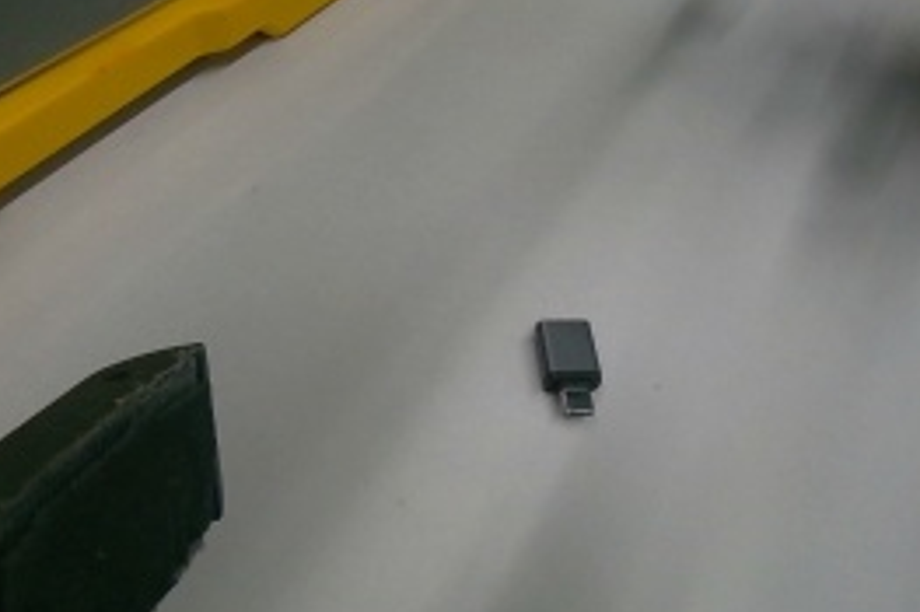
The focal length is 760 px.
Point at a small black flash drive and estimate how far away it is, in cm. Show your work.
Position in the image: (564, 340)
Edges: (563, 321), (577, 415)
Apparent size = √((577 - 563)² + (415 - 321)²) = 95 px
Actual size ≈ 2.5 cm
Distance from the camera = focal length × actual size / apparent size = 760 × 2.5 / 95 = 20.0 cm
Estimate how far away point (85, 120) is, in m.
0.208
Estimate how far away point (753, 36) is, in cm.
31.6
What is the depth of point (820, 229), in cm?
25.2
